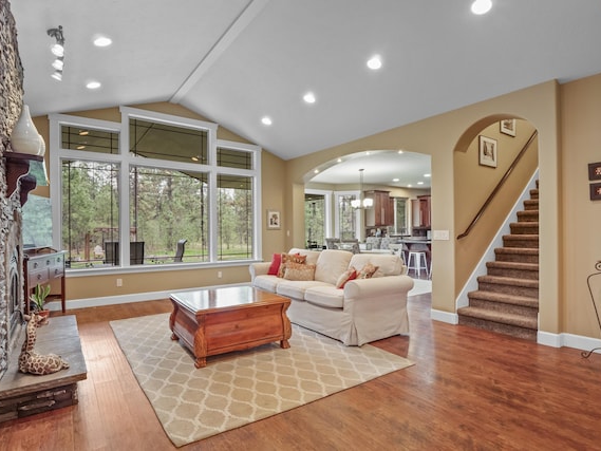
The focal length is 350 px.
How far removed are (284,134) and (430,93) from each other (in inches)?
113

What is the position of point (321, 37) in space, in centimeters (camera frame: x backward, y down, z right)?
(-400, -212, 23)

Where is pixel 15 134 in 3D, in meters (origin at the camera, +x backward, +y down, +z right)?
(-2.61, -0.69, -2.16)

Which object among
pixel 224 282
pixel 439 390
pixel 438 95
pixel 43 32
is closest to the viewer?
pixel 439 390

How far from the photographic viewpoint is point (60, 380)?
2334 mm

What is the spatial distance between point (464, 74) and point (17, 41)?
176 inches

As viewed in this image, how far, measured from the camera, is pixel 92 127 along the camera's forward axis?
5.56 metres

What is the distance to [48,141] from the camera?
16.8 feet

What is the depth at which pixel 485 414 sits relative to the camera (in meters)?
2.32

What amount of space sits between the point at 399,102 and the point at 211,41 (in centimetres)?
251

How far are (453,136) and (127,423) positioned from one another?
4.51m

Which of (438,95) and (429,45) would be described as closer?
(429,45)

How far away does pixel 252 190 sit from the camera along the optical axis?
735 centimetres

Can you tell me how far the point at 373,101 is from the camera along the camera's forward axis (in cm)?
486

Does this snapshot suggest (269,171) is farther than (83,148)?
Yes

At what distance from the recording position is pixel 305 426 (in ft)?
7.16

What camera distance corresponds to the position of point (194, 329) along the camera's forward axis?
329cm

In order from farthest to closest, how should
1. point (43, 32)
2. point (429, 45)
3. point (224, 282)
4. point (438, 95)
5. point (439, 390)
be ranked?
point (224, 282), point (438, 95), point (429, 45), point (43, 32), point (439, 390)

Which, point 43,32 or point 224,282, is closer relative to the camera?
point 43,32

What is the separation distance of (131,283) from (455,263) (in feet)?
16.4

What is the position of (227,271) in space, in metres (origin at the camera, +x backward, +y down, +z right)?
(-6.89, 0.91, -1.44)

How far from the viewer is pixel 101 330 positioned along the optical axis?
4220 mm

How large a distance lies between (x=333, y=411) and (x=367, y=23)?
3.59 metres
